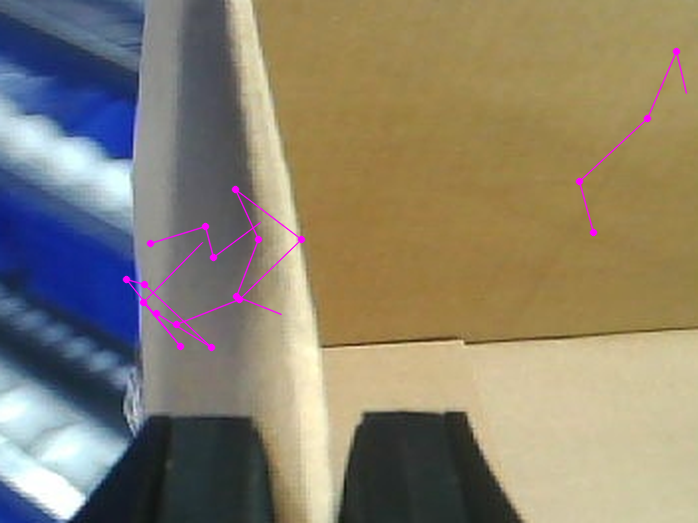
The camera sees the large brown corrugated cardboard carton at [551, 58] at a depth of 26.8 cm.
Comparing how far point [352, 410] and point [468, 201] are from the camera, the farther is point [352, 410].
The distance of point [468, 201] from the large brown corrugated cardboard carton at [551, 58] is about 5.9 cm.
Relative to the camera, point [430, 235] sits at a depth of 32.1 cm.
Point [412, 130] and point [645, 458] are 17.0 cm apart.
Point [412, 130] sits 28.0 cm from the camera.
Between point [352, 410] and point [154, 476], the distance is 27.9 cm.
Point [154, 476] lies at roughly 9.4 cm from the camera.
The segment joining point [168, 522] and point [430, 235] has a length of 23.7 cm.
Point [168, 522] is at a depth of 9.0 cm.
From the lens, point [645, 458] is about 37.5 cm away.
